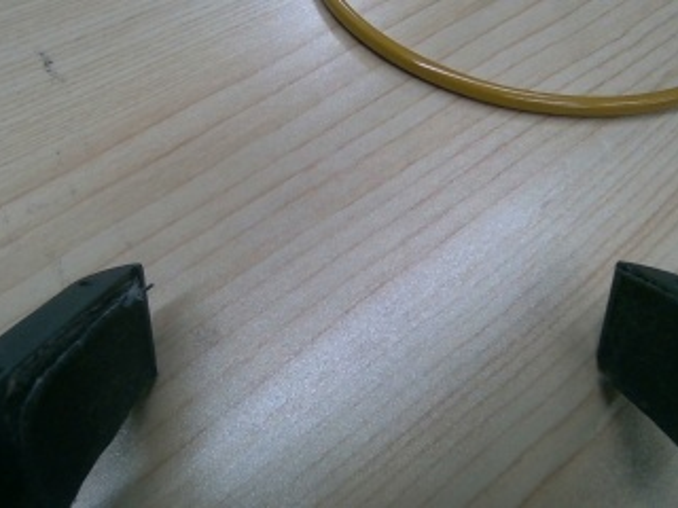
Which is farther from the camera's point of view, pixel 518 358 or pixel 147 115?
pixel 147 115

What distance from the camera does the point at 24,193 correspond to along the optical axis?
4.60 inches

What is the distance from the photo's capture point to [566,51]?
14.2 centimetres

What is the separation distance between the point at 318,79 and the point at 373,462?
0.340 ft

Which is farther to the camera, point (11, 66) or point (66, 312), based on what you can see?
point (11, 66)

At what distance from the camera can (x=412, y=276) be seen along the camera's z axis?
0.110 m

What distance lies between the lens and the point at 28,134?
12.5 centimetres

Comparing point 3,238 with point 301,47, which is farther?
point 301,47

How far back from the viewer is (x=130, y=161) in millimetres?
122

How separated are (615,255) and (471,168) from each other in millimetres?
41

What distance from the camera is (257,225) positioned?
115 mm

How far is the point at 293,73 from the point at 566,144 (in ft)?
0.262

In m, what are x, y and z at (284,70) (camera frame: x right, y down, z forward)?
(-0.016, -0.055, 0.136)

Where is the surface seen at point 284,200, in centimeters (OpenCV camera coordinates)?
(-1.4, -1.4, 11.8)

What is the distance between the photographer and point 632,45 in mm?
144

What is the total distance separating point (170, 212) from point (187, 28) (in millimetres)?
68

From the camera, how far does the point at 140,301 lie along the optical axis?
8.0 cm

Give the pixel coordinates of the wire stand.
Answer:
[558, 102]
